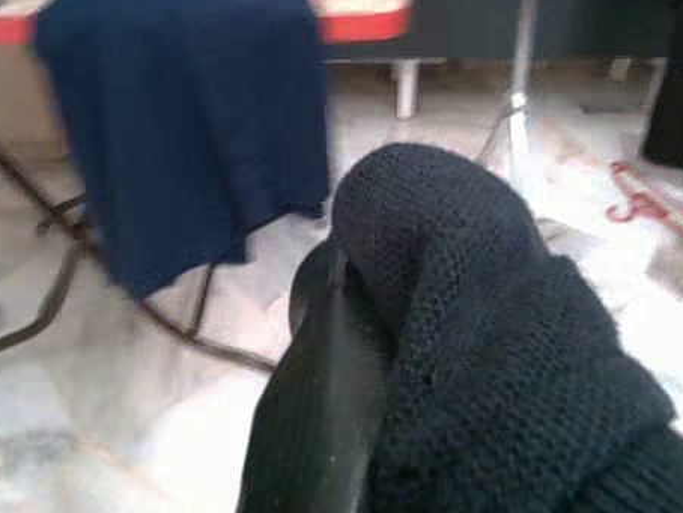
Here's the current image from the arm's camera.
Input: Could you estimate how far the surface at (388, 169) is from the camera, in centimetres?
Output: 8.3 centimetres.
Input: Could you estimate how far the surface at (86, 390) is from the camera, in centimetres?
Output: 108.7 centimetres.
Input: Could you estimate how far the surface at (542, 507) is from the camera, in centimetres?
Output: 6.9 centimetres.
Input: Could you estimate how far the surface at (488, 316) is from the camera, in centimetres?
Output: 6.4 centimetres.
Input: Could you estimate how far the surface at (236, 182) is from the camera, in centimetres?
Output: 45.4 centimetres.
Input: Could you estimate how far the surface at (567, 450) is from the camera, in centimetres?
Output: 6.9 centimetres.
